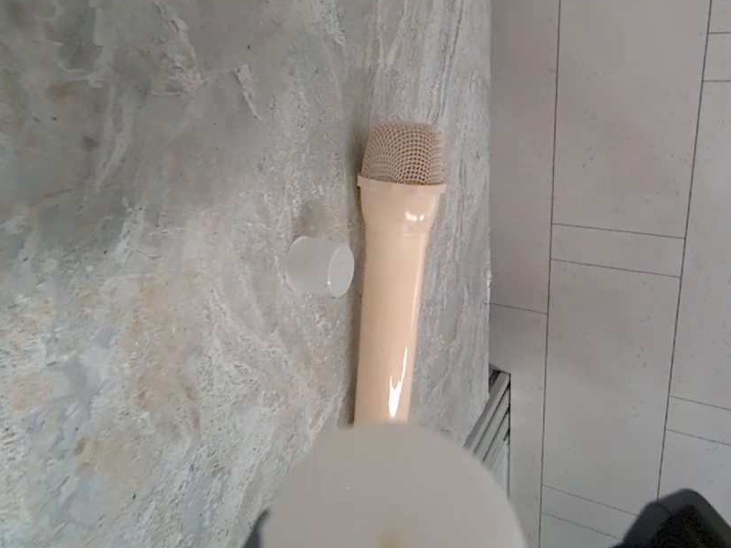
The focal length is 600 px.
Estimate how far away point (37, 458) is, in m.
0.186
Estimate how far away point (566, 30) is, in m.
0.563
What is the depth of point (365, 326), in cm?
34.8
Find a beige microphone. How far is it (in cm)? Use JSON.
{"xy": [392, 272], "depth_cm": 33.7}
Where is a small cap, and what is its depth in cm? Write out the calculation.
Location: (321, 267)
Edge pixels: (284, 261), (355, 271)
Apparent span = sqrt((355 - 284)^2 + (271 - 261)^2) = 72 px
True span: about 3.5 cm
Depth = focal length * true span / apparent span = 600 * 3.5 / 72 = 29.2 cm
